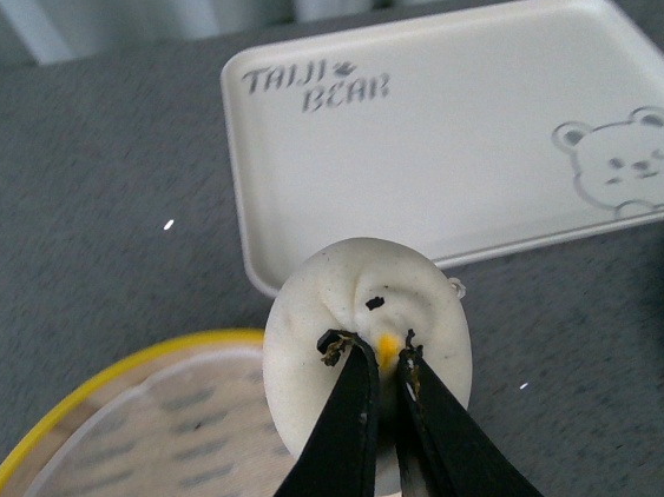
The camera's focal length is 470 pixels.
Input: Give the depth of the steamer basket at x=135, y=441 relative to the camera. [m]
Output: ~0.240 m
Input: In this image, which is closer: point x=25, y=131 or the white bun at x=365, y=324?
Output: the white bun at x=365, y=324
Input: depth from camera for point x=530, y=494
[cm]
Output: ~6.0 cm
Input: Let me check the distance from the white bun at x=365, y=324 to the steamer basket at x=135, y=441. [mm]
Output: ~199 mm
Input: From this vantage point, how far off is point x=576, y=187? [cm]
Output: ~35.7 cm
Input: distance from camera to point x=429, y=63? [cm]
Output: ~45.0 cm
